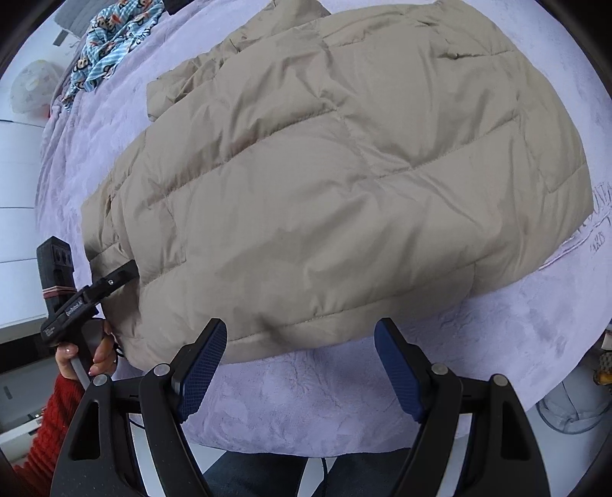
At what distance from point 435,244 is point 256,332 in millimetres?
128

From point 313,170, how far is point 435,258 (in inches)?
3.46

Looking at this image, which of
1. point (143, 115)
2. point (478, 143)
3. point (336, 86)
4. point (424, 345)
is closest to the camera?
point (478, 143)

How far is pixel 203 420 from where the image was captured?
212 mm

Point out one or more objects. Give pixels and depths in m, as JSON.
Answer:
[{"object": "bed", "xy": [478, 336], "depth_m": 0.143}]

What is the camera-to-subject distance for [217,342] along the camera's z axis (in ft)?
0.353

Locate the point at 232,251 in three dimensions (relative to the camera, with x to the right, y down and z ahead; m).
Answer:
(-0.042, -0.006, 0.147)

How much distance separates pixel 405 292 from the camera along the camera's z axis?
129mm

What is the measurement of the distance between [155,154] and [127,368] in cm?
32.7

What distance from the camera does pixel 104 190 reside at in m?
0.215

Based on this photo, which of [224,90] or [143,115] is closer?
[224,90]

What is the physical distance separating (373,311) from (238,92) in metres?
0.178

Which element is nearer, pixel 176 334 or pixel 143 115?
pixel 176 334

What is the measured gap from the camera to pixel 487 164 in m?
0.100

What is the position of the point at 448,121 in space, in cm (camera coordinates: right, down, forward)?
(9.2, -8.6, 10.5)

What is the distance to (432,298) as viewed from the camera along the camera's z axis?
129mm

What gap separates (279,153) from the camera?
0.140 meters

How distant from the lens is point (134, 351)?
9.11 inches
